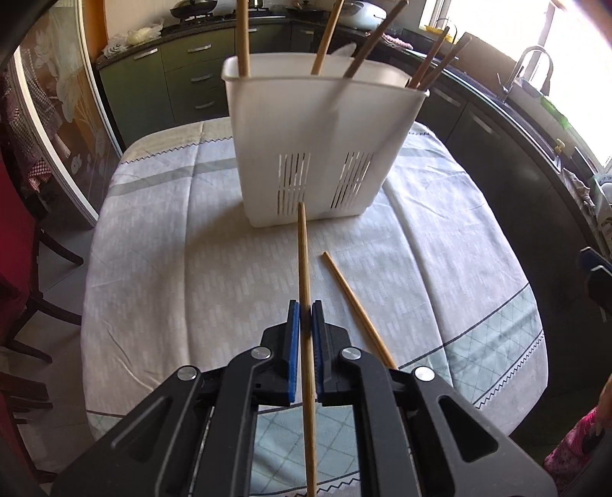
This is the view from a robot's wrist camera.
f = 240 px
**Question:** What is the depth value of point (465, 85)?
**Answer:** 526 mm

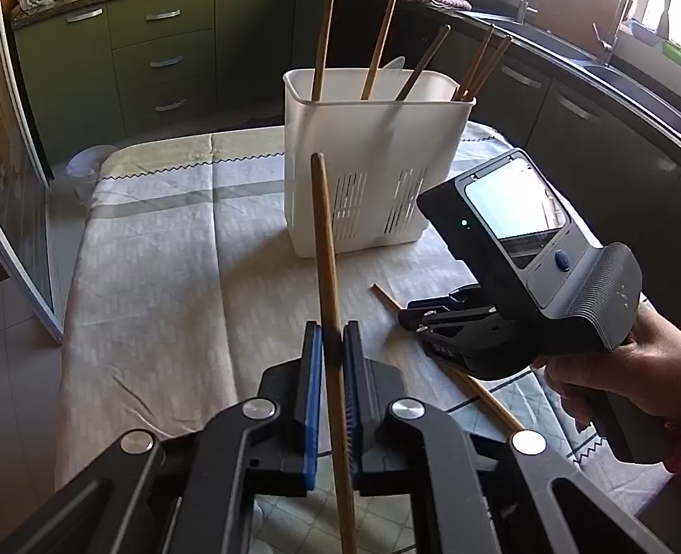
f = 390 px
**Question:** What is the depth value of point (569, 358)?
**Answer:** 161 mm

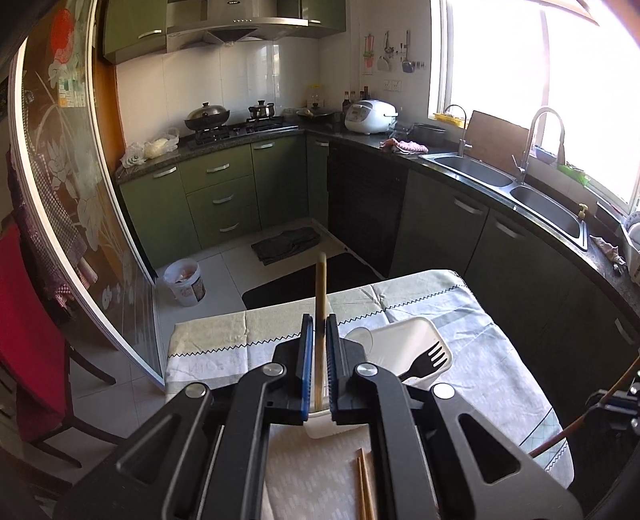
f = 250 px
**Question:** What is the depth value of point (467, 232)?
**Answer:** 809 mm

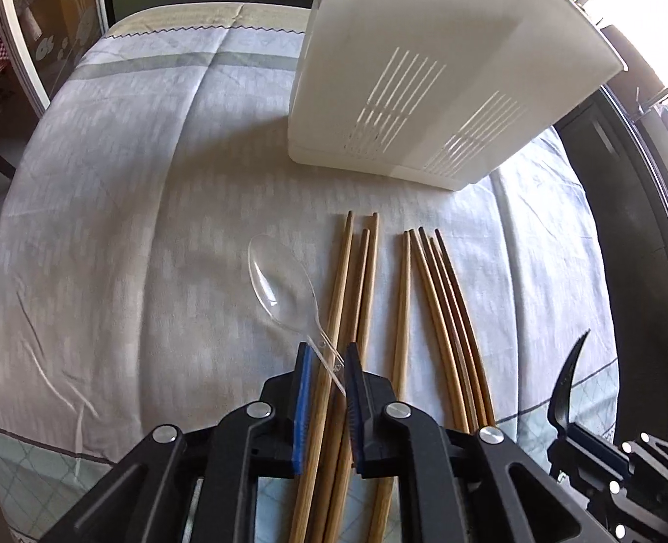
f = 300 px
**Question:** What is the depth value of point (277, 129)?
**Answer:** 180 mm

